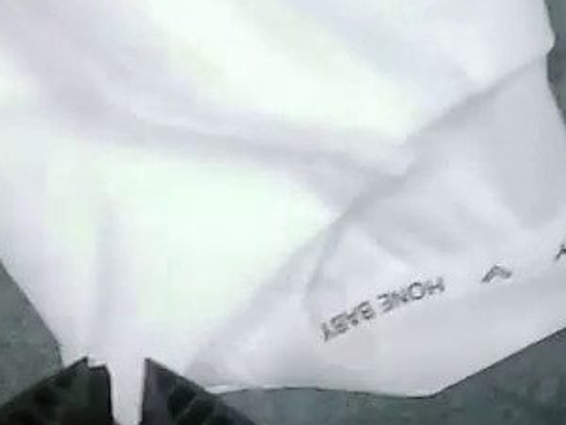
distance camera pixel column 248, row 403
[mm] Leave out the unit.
207
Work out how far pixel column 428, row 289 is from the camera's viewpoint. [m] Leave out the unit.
0.167
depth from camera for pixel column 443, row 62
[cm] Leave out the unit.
15.0
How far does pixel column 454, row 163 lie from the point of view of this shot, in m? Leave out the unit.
0.156
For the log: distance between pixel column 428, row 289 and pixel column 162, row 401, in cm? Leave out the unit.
6.4
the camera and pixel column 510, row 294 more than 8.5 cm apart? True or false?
true
